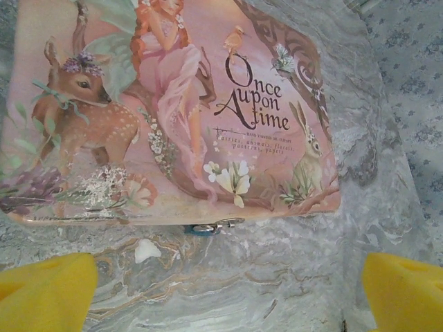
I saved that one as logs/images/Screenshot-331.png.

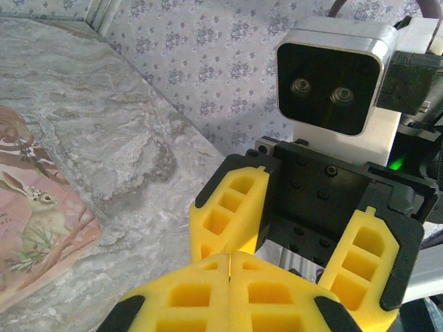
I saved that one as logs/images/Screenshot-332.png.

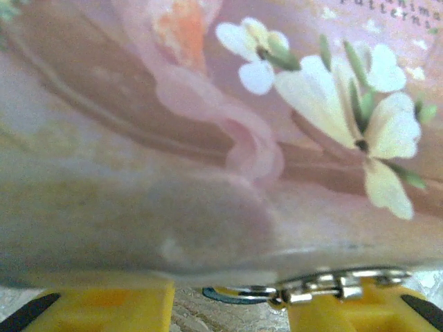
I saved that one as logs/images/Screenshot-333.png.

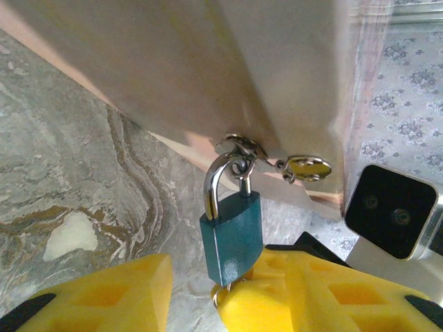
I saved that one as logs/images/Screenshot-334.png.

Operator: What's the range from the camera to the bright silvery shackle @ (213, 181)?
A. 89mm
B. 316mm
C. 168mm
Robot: A.
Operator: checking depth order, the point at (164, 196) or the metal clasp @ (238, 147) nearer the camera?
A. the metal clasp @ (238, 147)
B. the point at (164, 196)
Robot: A.
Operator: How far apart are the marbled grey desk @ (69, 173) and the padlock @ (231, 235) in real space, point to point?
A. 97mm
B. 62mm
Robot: B.
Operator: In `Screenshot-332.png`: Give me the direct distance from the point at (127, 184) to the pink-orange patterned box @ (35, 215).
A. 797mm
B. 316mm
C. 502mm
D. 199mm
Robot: D.
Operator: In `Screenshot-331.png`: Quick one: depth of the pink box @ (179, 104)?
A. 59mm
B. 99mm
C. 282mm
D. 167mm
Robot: D.
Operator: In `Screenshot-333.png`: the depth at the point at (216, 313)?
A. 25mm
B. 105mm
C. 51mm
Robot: B.
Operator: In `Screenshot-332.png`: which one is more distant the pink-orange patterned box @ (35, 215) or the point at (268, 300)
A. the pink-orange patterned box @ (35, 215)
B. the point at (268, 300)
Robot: A.
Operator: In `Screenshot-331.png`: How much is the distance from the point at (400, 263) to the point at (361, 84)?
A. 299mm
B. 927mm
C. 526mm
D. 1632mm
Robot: C.
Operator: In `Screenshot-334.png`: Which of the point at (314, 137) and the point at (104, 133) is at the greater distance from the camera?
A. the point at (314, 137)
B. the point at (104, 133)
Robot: B.
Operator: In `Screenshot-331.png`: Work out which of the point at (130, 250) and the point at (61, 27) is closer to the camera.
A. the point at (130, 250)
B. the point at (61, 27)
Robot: B.
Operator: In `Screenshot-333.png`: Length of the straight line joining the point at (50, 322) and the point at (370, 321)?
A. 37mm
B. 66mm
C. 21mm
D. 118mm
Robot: B.
